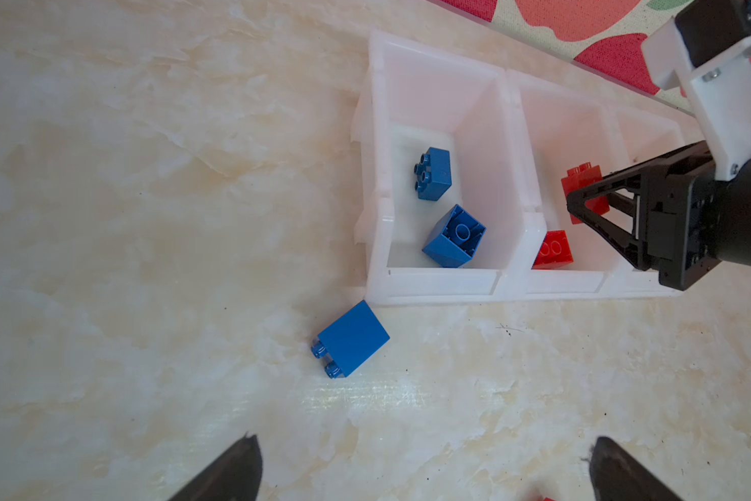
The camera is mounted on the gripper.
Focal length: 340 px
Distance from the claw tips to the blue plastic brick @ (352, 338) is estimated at 141 mm.
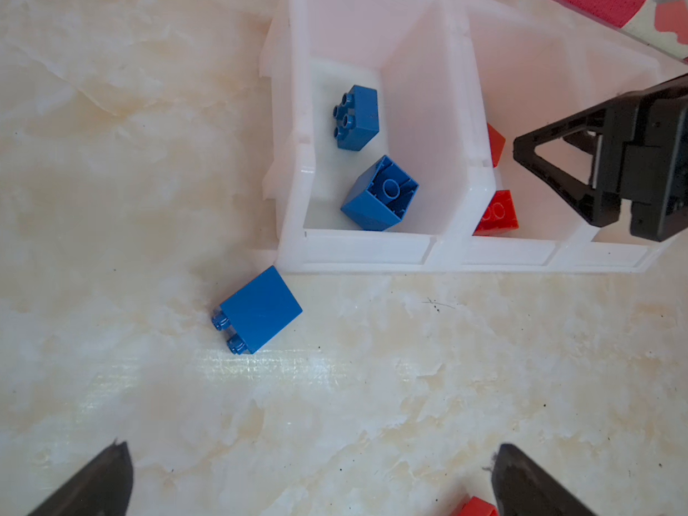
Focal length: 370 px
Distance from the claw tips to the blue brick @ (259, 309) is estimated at 124 mm.
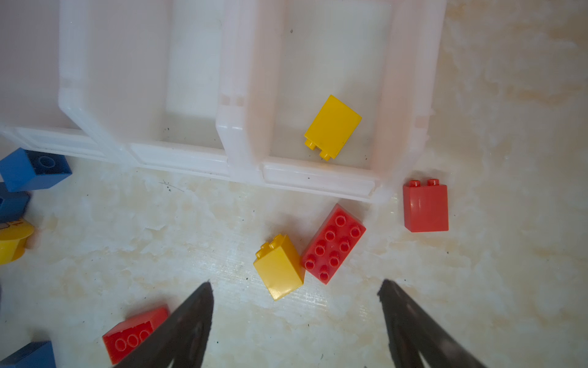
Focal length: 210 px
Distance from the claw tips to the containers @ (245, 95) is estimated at 109 mm.
